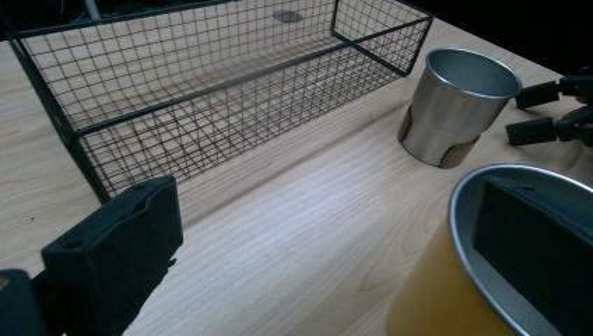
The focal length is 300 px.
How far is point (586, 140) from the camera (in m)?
0.264
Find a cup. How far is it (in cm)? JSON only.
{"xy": [448, 123], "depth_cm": 25.4}
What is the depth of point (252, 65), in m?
0.377
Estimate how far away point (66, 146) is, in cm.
16.5
